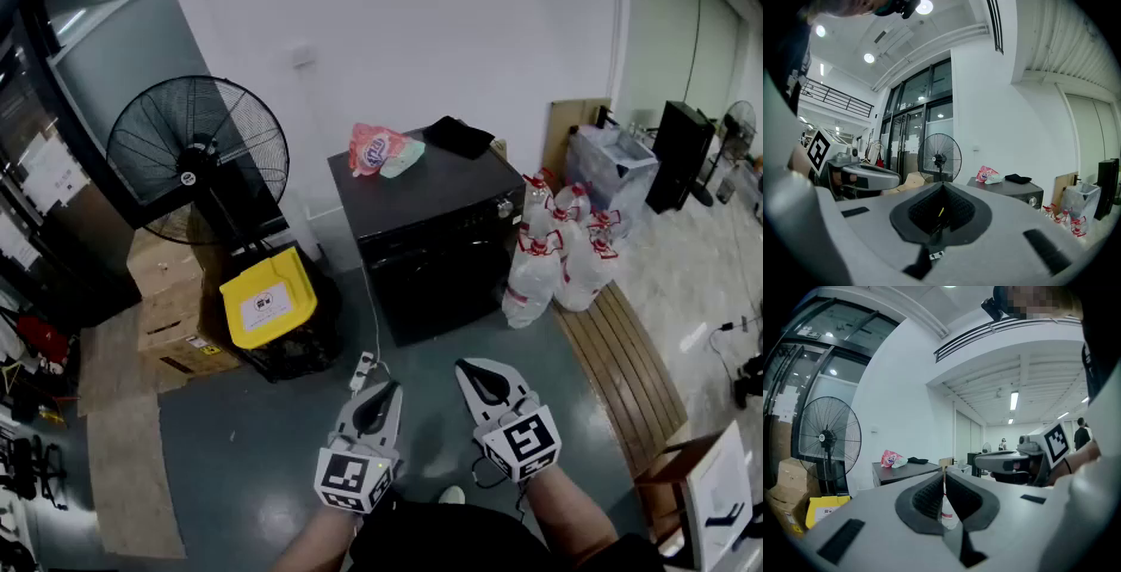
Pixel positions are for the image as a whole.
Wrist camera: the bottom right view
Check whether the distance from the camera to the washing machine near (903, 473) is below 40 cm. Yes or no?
no
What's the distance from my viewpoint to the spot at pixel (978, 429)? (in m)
The spot at pixel (978, 429) sits about 5.072 m away.
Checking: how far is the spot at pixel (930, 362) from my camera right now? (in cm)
Depth: 198.3 cm.
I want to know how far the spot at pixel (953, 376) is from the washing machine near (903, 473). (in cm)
Best guess: 184.3 cm.
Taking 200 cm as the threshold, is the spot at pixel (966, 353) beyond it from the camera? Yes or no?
no
